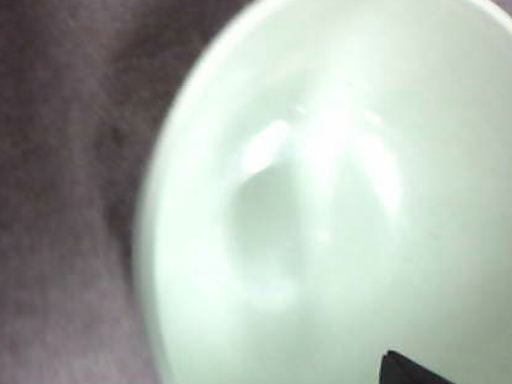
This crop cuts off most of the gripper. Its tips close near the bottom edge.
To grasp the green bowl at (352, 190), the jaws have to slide right.
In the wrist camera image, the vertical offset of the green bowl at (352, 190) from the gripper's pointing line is 2.0 cm up.
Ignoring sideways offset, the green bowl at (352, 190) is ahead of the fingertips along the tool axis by 7.5 cm.
